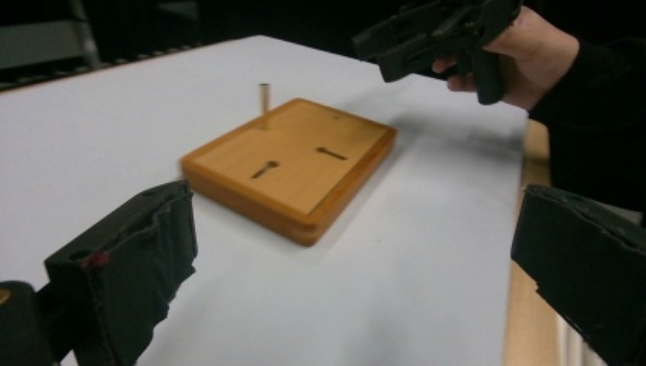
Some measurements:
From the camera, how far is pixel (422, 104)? ~44.5 centimetres
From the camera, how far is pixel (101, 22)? ~196.8 centimetres
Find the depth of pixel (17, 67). ~160.0 centimetres
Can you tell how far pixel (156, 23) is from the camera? ~222.4 centimetres
